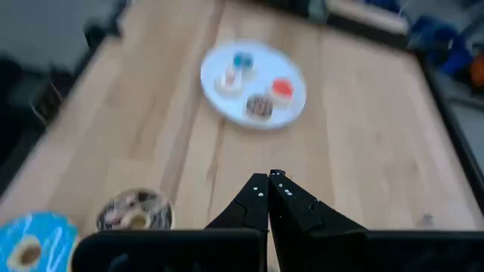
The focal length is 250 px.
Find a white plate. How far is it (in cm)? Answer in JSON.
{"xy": [253, 83], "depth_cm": 44.5}
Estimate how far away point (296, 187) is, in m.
0.086
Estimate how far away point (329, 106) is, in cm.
47.6
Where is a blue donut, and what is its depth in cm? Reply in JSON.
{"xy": [31, 242], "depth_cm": 23.4}
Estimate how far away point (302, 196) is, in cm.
7.9
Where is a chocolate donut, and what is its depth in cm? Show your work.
Location: (135, 211)
Opposite edges: (102, 209), (170, 208)
Apparent span = √((170 − 102)² + (209 − 208)²) = 68 px
True span ≈ 7.1 cm
Distance from the camera = focal length × true span / apparent span = 250 × 7.1 / 68 = 26.1 cm
